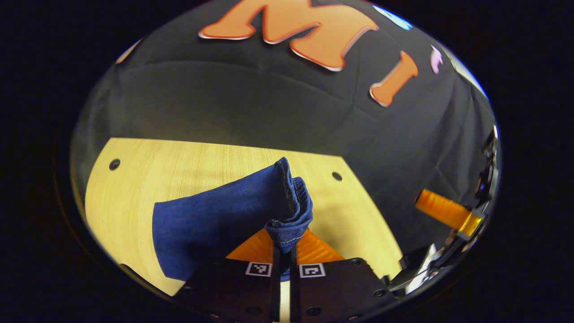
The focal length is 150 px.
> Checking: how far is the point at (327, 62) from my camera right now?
The depth of the point at (327, 62) is 28.6 cm.
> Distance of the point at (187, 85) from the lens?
The distance between the camera and the point at (187, 85) comes out to 25.8 cm.
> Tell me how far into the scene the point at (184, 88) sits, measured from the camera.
Seen from the camera, the point at (184, 88) lies at a depth of 26.0 cm.
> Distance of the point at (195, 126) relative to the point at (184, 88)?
The distance separating the point at (184, 88) and the point at (195, 126) is roughly 16.4 cm.
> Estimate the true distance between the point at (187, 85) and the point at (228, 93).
The point at (187, 85) and the point at (228, 93) are 12.8 cm apart.
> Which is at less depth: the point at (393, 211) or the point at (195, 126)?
Looking at the point at (393, 211) and the point at (195, 126), what sits nearer the lens is the point at (195, 126).
